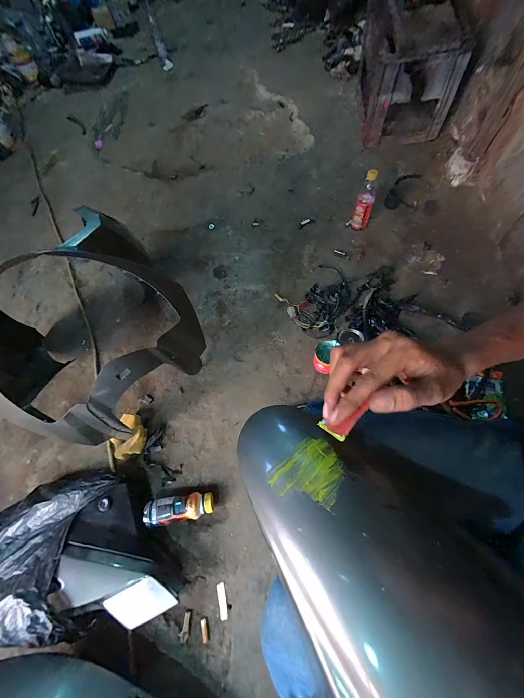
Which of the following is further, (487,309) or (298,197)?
(298,197)

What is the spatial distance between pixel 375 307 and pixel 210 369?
51.4 centimetres

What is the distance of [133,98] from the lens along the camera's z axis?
145.2 cm

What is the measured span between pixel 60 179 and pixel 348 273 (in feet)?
4.249

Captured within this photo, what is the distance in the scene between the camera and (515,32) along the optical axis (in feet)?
2.426

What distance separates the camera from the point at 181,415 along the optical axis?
71.5cm

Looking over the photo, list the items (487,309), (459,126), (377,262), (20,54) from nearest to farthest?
(487,309), (377,262), (459,126), (20,54)

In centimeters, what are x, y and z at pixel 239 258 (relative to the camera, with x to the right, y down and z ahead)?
(-8.1, -32.0, 95.2)

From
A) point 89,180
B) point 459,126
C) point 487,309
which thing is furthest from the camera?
point 89,180

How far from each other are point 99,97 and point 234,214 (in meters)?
1.215

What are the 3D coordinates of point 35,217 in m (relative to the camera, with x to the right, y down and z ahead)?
(-0.920, -0.536, 1.090)

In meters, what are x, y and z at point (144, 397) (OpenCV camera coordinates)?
(-0.327, 0.136, 0.747)

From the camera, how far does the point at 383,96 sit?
0.865 m

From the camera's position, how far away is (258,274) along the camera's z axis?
90.9 centimetres

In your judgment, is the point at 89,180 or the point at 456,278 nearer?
the point at 456,278

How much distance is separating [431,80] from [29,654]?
172.5cm

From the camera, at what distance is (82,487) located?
1.902ft

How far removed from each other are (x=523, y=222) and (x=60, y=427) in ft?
3.894

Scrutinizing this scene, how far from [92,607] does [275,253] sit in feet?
3.334

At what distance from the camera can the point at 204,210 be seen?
1.013m

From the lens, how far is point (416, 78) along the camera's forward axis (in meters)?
0.835

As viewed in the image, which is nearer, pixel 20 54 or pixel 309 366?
pixel 309 366

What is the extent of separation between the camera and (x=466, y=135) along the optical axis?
3.075 ft
